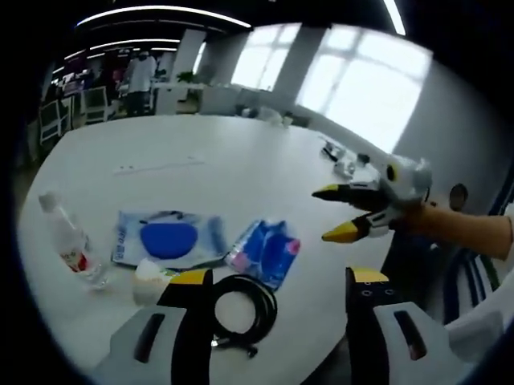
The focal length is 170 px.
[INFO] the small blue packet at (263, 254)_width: 112 mm
